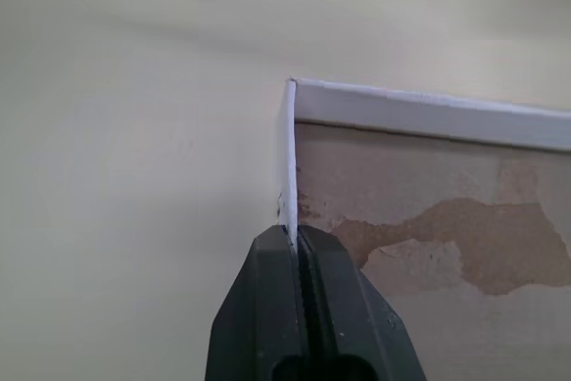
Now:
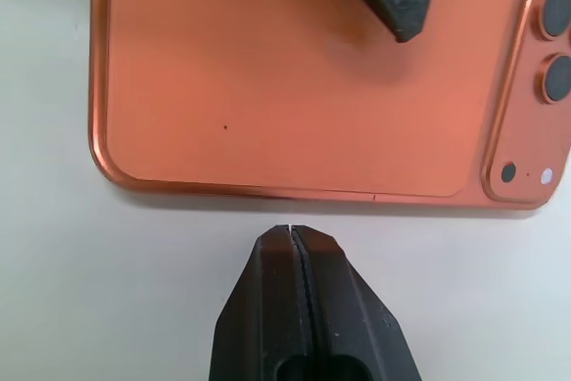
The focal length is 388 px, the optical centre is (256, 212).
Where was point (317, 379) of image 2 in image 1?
on the gripper
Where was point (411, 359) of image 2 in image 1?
on the gripper
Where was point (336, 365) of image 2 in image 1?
on the gripper
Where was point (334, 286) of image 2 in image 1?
on the gripper
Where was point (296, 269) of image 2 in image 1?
on the gripper
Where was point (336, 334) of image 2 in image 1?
on the gripper
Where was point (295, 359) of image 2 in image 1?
on the gripper
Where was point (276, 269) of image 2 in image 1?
on the gripper
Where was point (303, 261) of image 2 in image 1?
on the gripper
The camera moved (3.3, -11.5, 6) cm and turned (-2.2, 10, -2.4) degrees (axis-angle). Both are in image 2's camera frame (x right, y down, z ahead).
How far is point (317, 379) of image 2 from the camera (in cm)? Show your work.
Match in image 1: it moves with the camera, so can't triangulate
Depth by eye ≈ 6.0 cm
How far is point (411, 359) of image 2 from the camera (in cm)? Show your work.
Match in image 1: it moves with the camera, so can't triangulate
Depth by eye ≈ 6.1 cm
